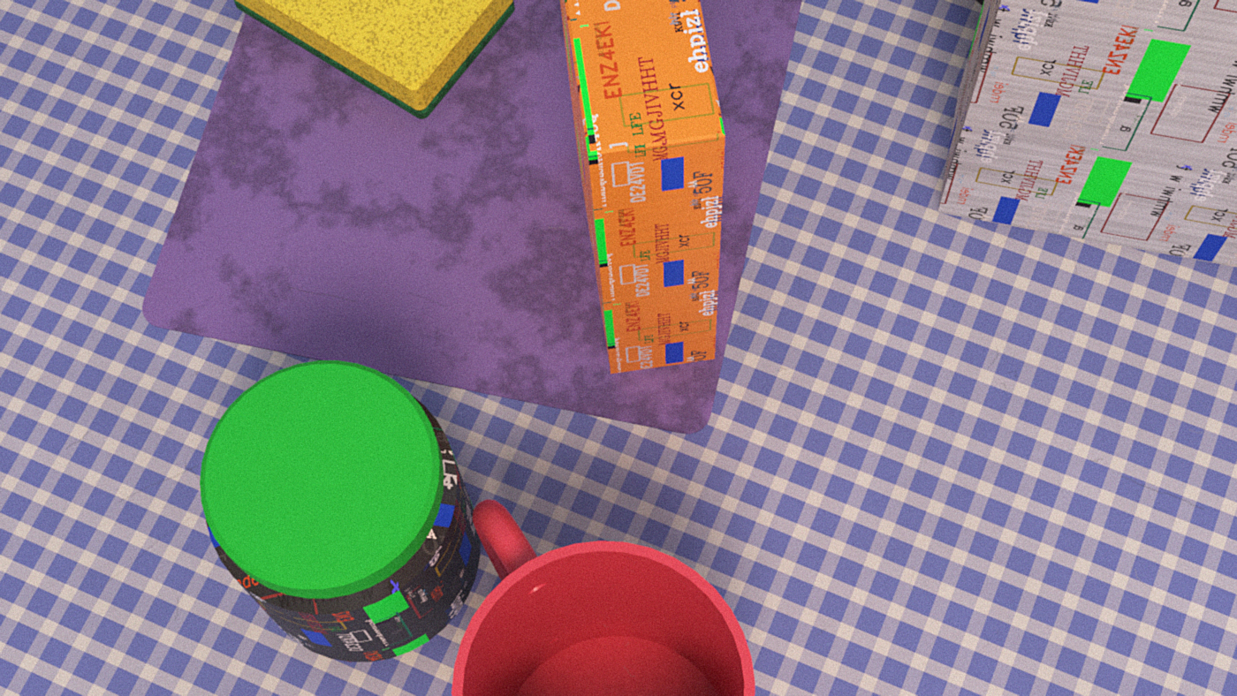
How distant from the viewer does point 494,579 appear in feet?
2.026

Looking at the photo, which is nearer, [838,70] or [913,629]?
[913,629]

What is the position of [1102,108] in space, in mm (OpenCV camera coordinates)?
(158, -78, 574)

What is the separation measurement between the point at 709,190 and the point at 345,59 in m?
0.221

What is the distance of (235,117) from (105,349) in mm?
106

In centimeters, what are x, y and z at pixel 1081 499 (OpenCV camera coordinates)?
(16.4, 5.4, 62.1)

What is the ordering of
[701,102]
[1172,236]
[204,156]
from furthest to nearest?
1. [204,156]
2. [1172,236]
3. [701,102]

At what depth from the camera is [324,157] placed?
682 millimetres

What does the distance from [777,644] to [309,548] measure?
0.173 meters

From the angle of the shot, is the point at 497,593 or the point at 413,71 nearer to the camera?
the point at 497,593

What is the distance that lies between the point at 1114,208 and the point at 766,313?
13.1 centimetres

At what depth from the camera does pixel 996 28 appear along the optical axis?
0.546 m

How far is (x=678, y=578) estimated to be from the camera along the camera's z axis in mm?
508

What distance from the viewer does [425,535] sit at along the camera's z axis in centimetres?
53.6

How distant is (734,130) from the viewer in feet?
2.234

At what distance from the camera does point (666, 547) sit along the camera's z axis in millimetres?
620

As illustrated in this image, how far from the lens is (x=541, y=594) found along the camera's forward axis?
1.735 ft
